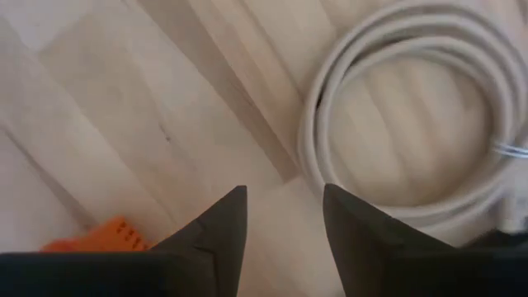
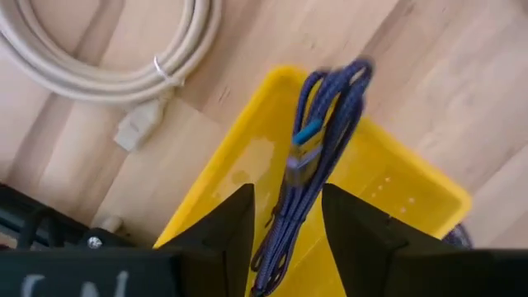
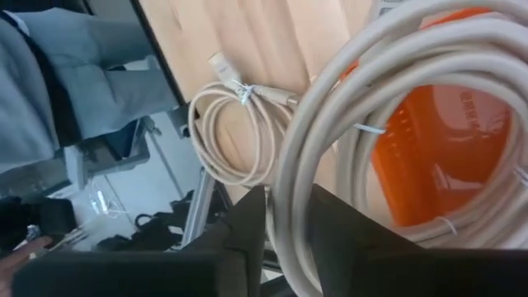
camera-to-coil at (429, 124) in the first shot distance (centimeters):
18
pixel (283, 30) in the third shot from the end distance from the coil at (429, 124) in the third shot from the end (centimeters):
12
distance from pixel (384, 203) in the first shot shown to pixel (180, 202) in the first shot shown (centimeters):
15
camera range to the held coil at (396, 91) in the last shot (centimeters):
9
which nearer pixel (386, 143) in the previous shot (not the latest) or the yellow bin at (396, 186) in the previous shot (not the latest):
pixel (386, 143) in the previous shot (not the latest)
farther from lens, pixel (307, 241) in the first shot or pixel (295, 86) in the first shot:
pixel (307, 241) in the first shot
